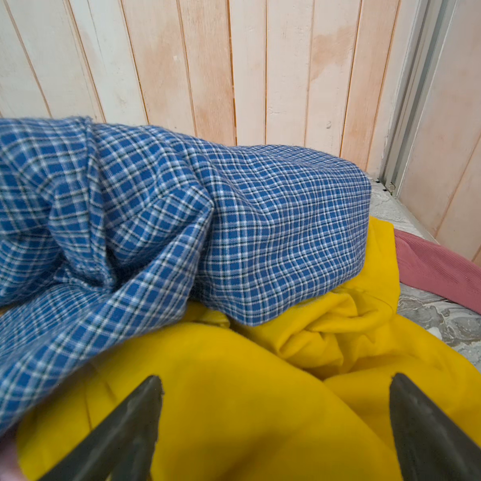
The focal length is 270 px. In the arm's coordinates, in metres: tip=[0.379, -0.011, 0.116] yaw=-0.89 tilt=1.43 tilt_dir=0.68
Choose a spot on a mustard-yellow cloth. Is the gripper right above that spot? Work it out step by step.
Mustard-yellow cloth: pixel (241, 417)
Going straight down, the gripper lands at: (271, 423)
Gap right in the picture ≈ -0.012 m
Gap up in the picture ≈ 0.002 m
Picture right, in the arm's axes = (cos(yaw), sin(yaw)) = (cos(-0.89), sin(-0.89)) = (0.629, -0.777)
Picture up, in the arm's axes = (-sin(yaw), cos(yaw)) = (0.777, 0.629)
Move = gap right × picture right + gap up × picture up = -0.012 × (0.629, -0.777) + 0.002 × (0.777, 0.629) = (-0.006, 0.011) m
Goal = tip + move = (0.379, -0.011) + (-0.006, 0.011) = (0.373, 0.000) m
Length of the move = √((-0.006)² + 0.011²) = 0.013 m
Lined up (within 0.02 m)? 0.013 < 0.02, so yes
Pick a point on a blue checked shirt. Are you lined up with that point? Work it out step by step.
Blue checked shirt: pixel (142, 217)
Going straight down, the gripper lands at: (271, 423)
Gap right in the picture ≈ -0.054 m
Gap up in the picture ≈ 0.051 m
Picture right, in the arm's axes = (cos(yaw), sin(yaw)) = (cos(-0.89), sin(-0.89)) = (0.629, -0.777)
Picture up, in the arm's axes = (-sin(yaw), cos(yaw)) = (0.777, 0.629)
Move = gap right × picture right + gap up × picture up = -0.054 × (0.629, -0.777) + 0.051 × (0.777, 0.629) = (0.006, 0.074) m
Goal = tip + move = (0.379, -0.011) + (0.006, 0.074) = (0.385, 0.063) m
Length of the move = √(0.006² + 0.074²) = 0.074 m
Lined up (within 0.02 m)? 0.074 ≥ 0.02, so no
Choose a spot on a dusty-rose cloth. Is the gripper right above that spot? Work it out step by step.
Dusty-rose cloth: pixel (457, 278)
Going straight down, the gripper lands at: (271, 423)
Gap right in the picture ≈ 0.183 m
Gap up in the picture ≈ 0.144 m
Picture right, in the arm's axes = (cos(yaw), sin(yaw)) = (cos(-0.89), sin(-0.89)) = (0.629, -0.777)
Picture up, in the arm's axes = (-sin(yaw), cos(yaw)) = (0.777, 0.629)
Move = gap right × picture right + gap up × picture up = 0.183 × (0.629, -0.777) + 0.144 × (0.777, 0.629) = (0.227, -0.052) m
Goal = tip + move = (0.379, -0.011) + (0.227, -0.052) = (0.606, -0.063) m
Length of the move = √(0.227² + (-0.052)²) = 0.233 m
Lined up (within 0.02 m)? 0.233 ≥ 0.02, so no
